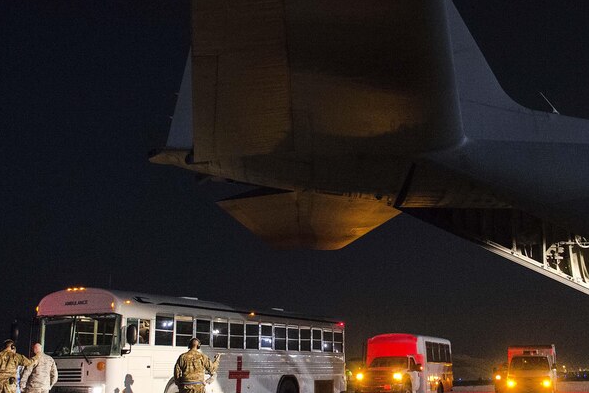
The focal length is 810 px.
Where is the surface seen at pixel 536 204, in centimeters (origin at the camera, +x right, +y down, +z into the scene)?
(318, 11, 1041)

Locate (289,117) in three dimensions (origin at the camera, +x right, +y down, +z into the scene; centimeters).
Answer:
(-5, -89, 913)

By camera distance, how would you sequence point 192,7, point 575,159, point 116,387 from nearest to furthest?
point 192,7
point 575,159
point 116,387

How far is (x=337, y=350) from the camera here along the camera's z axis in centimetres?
2384

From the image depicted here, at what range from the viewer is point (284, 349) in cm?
2103

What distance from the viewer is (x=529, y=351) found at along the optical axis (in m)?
32.8

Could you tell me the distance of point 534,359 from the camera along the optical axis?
3216 centimetres

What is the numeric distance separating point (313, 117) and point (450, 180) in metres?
2.52

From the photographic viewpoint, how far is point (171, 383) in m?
17.2

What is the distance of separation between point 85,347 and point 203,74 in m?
9.44

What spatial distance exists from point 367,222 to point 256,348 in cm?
620

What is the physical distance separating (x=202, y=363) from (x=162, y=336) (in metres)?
3.11

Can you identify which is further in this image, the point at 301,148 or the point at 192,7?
the point at 301,148

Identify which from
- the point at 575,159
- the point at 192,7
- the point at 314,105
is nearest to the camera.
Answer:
the point at 192,7

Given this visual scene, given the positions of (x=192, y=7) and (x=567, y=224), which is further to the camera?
(x=567, y=224)

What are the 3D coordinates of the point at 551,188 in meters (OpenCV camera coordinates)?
(3.38, -0.10, 10.40)

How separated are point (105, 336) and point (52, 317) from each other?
4.71 feet

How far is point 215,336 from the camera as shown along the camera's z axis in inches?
731

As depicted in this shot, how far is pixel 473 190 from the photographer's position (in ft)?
36.0

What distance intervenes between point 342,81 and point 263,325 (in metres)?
12.7

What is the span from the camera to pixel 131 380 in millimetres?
16136

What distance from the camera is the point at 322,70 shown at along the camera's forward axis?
8.31m

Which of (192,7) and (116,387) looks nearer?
(192,7)
